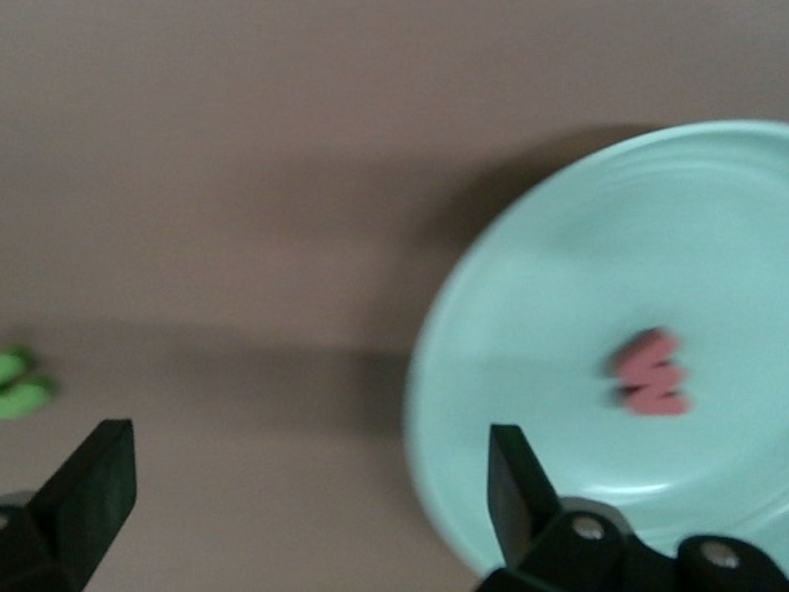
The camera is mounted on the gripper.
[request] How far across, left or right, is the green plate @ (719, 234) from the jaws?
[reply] 0.143 m to the right.
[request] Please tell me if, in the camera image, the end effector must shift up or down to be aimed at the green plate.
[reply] Up.
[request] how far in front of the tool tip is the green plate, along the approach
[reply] 0.065 m.
